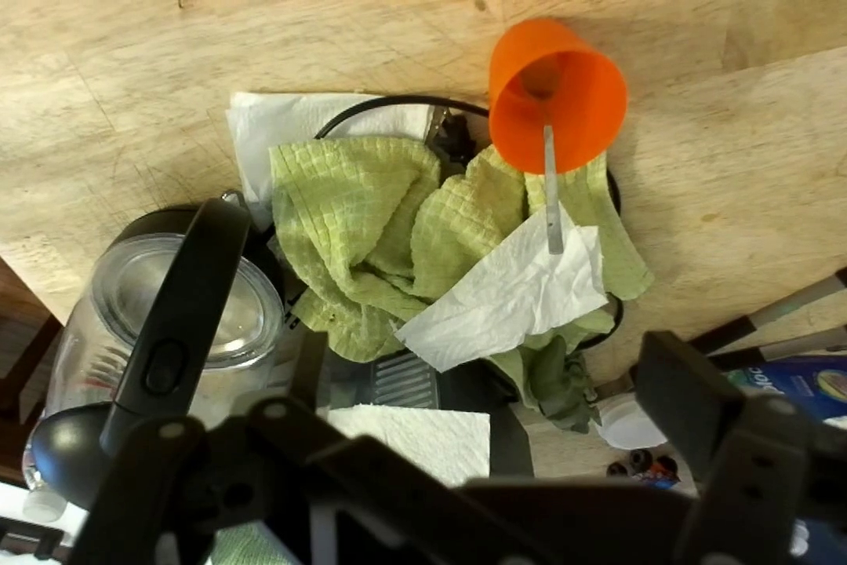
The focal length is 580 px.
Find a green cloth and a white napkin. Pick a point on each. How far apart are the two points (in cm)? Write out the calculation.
Green cloth: pixel (383, 236), depth ≈ 43.6 cm
White napkin: pixel (526, 291), depth ≈ 43.0 cm
Offset in the image plane ≈ 11.5 cm
Depth offset = 43.6 - 43.0 = 0.6 cm
Straight-line distance = √(offset in the image plane² + depth offset²) = √(11.5² + 0.6²) = 11.5 cm
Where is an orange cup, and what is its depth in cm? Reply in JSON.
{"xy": [540, 48], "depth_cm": 31.8}
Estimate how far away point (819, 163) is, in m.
0.445
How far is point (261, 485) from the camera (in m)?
0.115
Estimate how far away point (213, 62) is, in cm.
39.5
